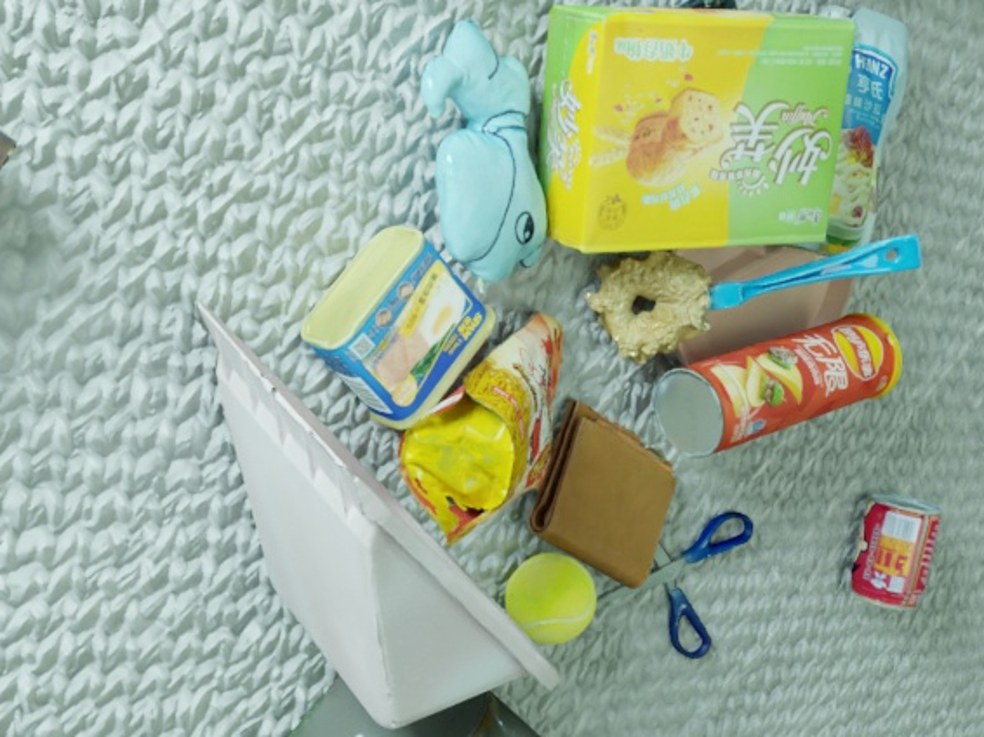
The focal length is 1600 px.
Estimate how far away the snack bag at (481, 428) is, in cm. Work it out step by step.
Opposite edges: (405, 483), (564, 336)
Actual size across the view ≈ 14.1 cm
Apparent size = √((564 - 405)² + (483 - 336)²) = 217 px
Distance from the camera = focal length · actual size / apparent size = 1600 · 14.1 / 217 = 104.0 cm
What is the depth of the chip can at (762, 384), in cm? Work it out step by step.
Opposite edges: (657, 422), (900, 347)
Actual size across the view ≈ 19.3 cm
Apparent size = √((900 - 657)² + (422 - 347)²) = 254 px
Distance from the camera = focal length · actual size / apparent size = 1600 · 19.3 / 254 = 121.6 cm
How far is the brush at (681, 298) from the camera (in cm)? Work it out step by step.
Opposite edges: (613, 341), (918, 237)
Actual size across the view ≈ 23.4 cm
Apparent size = √((918 - 613)² + (341 - 237)²) = 322 px
Distance from the camera = focal length · actual size / apparent size = 1600 · 23.4 / 322 = 116.3 cm
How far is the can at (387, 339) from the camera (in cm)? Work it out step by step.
Opposite edges: (342, 270), (456, 387)
Actual size across the view ≈ 10.3 cm
Apparent size = √((456 - 342)² + (387 - 270)²) = 163 px
Distance from the camera = focal length · actual size / apparent size = 1600 · 10.3 / 163 = 101.1 cm
